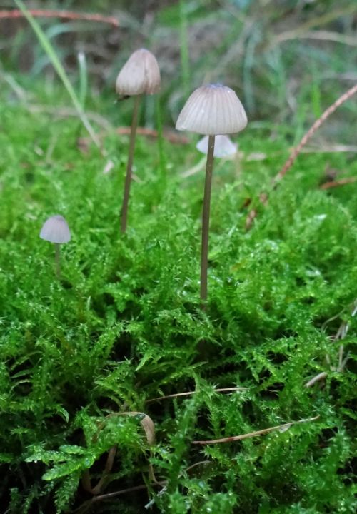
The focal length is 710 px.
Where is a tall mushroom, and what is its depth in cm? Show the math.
Position in the image: (212, 124)
Edge pixels: (203, 306), (216, 83)
Apparent span = √((216 - 203)² + (306 - 83)²) = 223 px
Actual span ≈ 5.5 cm
Depth = focal length · actual span / apparent span = 710 · 5.5 / 223 = 17.5 cm
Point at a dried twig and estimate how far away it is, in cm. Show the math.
Position in the image: (258, 432)
Edge pixels: (193, 442), (318, 418)
Apparent span = √((318 - 193)² + (442 - 418)²) = 127 px
Actual span ≈ 3.1 cm
Depth = focal length · actual span / apparent span = 710 · 3.1 / 127 = 17.3 cm
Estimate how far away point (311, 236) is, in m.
0.238
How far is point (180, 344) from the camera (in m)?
0.194
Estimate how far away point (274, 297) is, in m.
0.204
